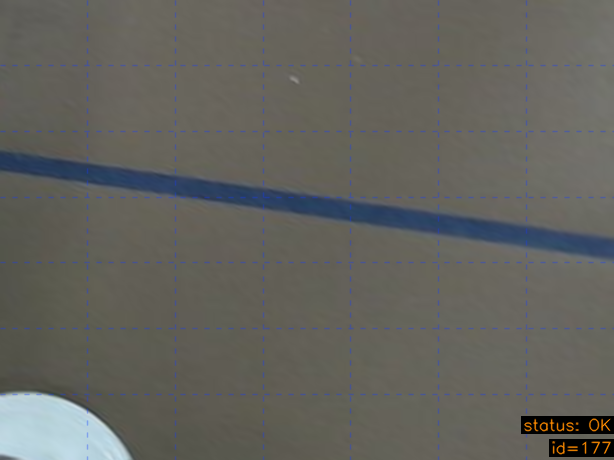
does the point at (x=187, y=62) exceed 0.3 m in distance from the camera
yes

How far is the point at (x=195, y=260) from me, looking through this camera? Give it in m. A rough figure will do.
approx. 0.43 m

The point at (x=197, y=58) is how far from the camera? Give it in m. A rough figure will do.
approx. 0.46 m

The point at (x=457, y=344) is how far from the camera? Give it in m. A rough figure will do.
approx. 0.42 m

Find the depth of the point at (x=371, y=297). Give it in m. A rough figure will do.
approx. 0.43 m

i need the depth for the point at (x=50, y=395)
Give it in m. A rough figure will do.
approx. 0.41 m

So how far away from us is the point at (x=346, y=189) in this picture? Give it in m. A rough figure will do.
approx. 0.44 m

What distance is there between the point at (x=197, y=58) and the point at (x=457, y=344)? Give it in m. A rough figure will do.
approx. 0.18 m

